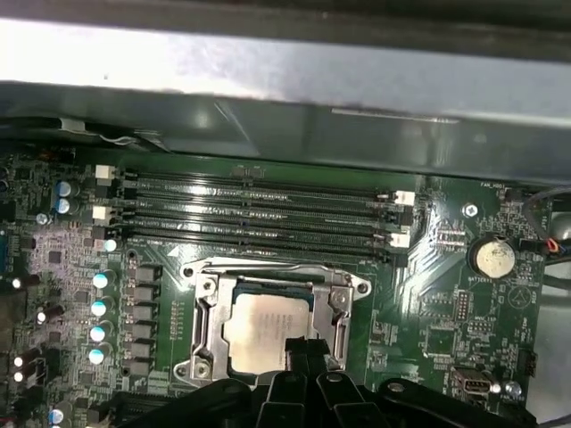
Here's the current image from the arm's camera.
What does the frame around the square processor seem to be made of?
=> It seems to be made of shiny metal.
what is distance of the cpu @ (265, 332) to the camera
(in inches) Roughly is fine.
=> 7 in
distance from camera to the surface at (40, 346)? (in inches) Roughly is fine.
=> 8 in
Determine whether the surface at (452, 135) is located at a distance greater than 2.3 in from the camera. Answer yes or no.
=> yes
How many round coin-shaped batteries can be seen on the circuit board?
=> One
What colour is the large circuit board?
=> Green
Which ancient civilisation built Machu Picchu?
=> Machu Picchu was built by the Inca.
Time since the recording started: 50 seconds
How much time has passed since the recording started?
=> 50 seconds
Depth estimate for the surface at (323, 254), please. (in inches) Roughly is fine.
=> 8 in
